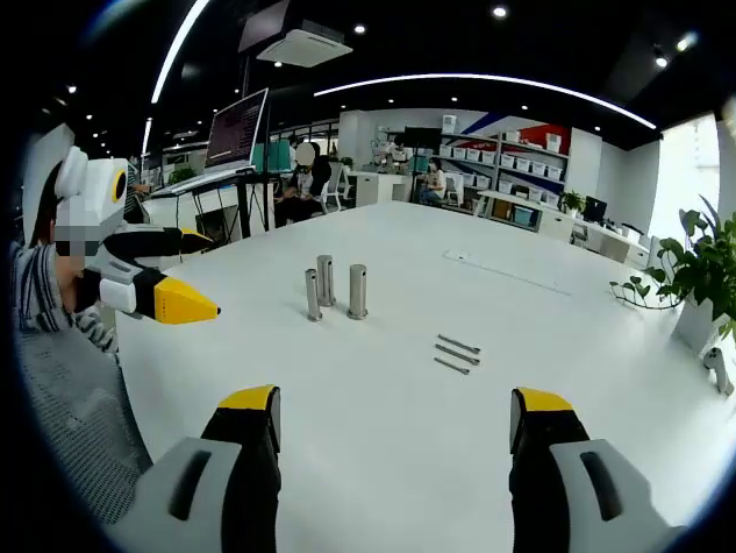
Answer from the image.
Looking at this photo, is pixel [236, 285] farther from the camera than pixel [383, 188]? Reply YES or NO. NO
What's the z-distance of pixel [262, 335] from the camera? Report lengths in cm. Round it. 26 centimetres
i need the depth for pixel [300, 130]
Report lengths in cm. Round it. 539 centimetres
